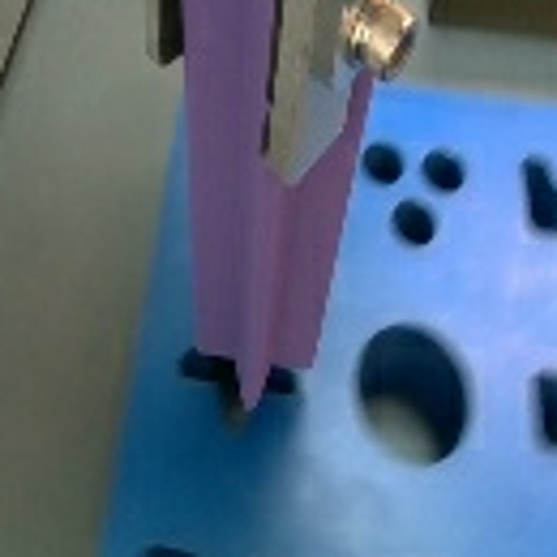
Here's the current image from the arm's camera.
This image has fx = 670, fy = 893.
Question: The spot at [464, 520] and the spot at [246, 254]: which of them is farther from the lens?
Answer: The spot at [464, 520].

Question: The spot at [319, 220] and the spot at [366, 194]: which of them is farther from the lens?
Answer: The spot at [366, 194].

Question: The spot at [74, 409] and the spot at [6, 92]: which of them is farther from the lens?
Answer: The spot at [6, 92].

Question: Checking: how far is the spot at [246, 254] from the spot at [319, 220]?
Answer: Approximately 2.0 centimeters.

